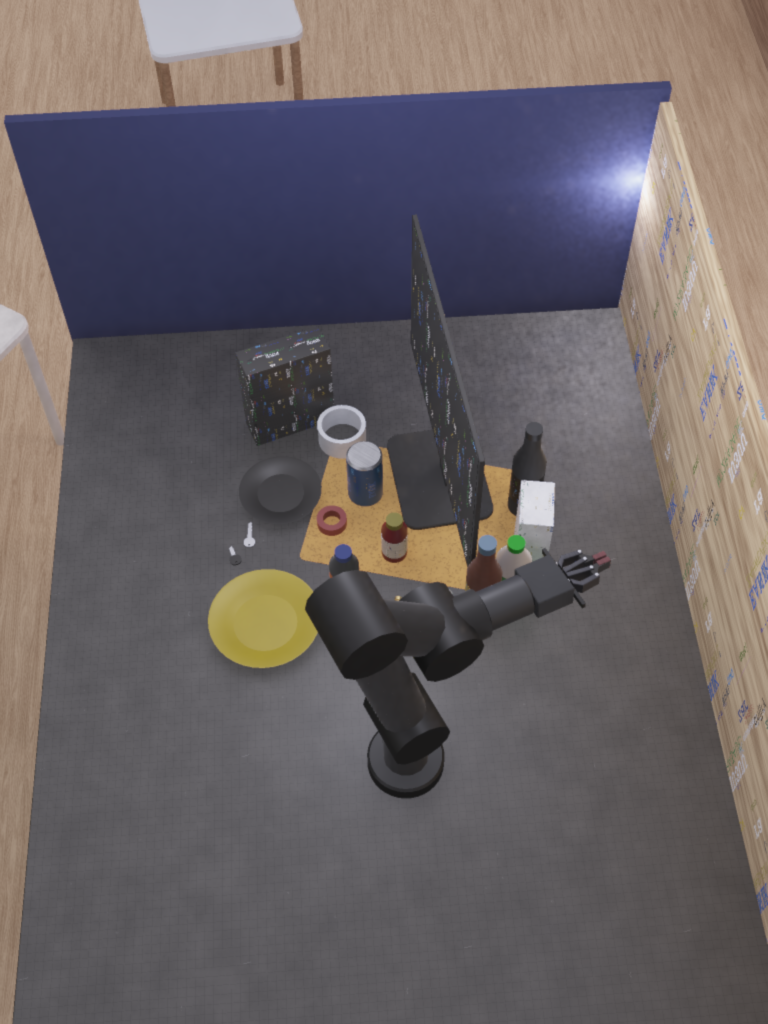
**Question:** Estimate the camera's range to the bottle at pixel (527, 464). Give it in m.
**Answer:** about 2.25 meters

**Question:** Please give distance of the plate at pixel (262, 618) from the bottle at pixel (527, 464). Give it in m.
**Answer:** about 0.54 meters

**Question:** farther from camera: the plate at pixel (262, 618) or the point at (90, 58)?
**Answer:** the point at (90, 58)

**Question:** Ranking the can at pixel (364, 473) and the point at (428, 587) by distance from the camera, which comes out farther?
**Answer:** the can at pixel (364, 473)

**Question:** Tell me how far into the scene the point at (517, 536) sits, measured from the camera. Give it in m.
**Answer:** about 2.15 meters

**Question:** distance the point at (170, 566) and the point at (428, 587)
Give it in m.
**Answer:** about 0.69 meters

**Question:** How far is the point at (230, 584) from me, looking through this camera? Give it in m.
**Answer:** about 2.28 meters

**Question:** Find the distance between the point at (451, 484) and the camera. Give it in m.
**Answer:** about 2.26 meters

